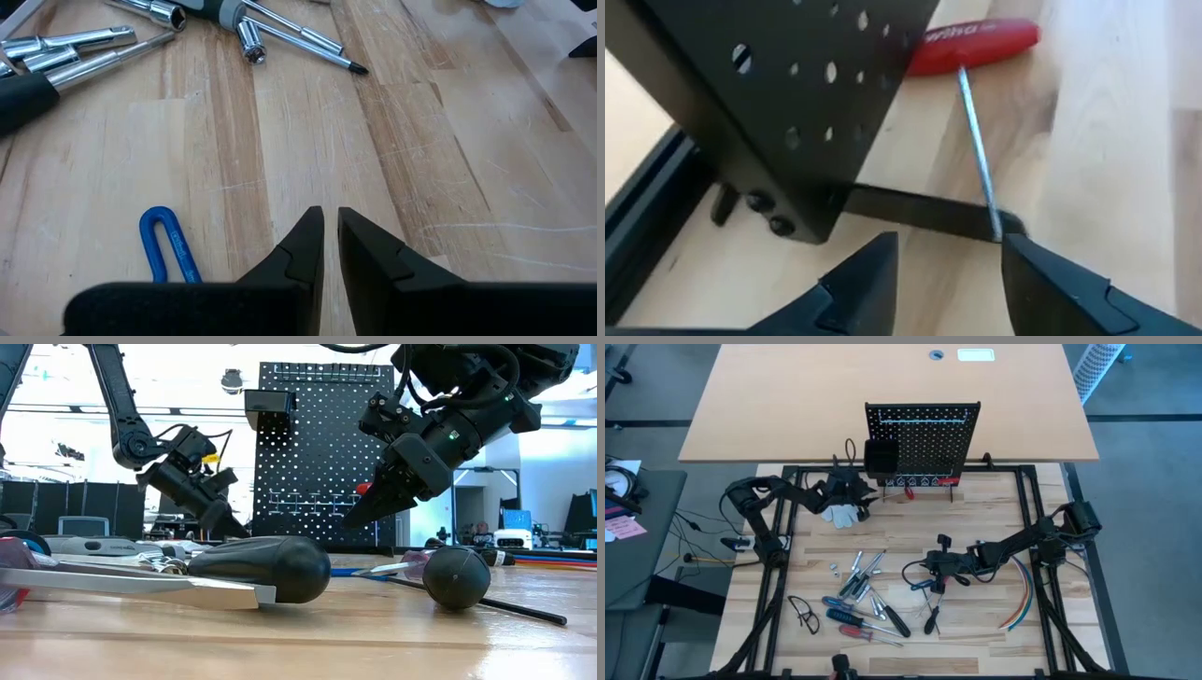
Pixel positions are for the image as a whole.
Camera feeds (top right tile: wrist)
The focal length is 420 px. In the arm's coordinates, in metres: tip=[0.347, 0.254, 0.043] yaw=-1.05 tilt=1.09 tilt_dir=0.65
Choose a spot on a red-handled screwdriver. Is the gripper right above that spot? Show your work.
Red-handled screwdriver: at (968, 42)
Going straight down, the gripper lands at: (972, 316)
Gap right in the picture ≈ 0.012 m
Gap up in the picture ≈ 0.124 m
Picture right, in the arm's axes = (cos(yaw), sin(yaw)) = (cos(-1.05), sin(-1.05)) = (0.498, -0.867)
Picture up, in the arm's axes = (-sin(yaw), cos(yaw)) = (0.867, 0.498)
Move = gap right · picture right + gap up · picture up = 0.012 · (0.498, -0.867) + 0.124 · (0.867, 0.498) = (0.113, 0.051) m
Target = tip + move = (0.347, 0.254) + (0.113, 0.051) = (0.460, 0.305) m
Length of the move = √(0.113² + 0.051²) = 0.124 m
Lined up (within 0.02 m)? 0.124 ≥ 0.02, so no
